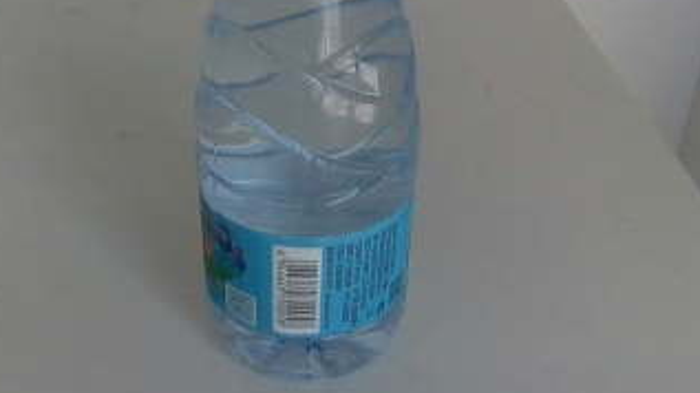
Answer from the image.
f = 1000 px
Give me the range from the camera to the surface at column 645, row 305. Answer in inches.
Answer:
14.3 inches.
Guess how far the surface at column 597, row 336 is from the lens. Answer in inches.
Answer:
13.7 inches.
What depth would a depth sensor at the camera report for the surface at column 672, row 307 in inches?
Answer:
14.3 inches.
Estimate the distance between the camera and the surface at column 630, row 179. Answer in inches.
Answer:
16.9 inches.
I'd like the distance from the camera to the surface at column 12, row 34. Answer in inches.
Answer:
19.9 inches.
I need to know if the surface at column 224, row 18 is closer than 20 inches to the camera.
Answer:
Yes.
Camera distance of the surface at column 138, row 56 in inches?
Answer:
19.4 inches.
